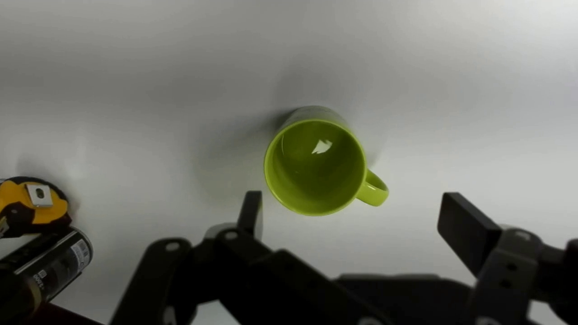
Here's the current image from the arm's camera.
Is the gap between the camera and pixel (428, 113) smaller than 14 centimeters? nope
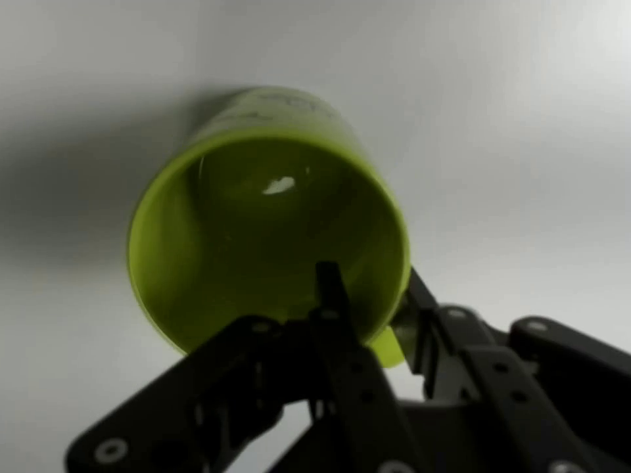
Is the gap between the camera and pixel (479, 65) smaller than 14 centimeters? nope
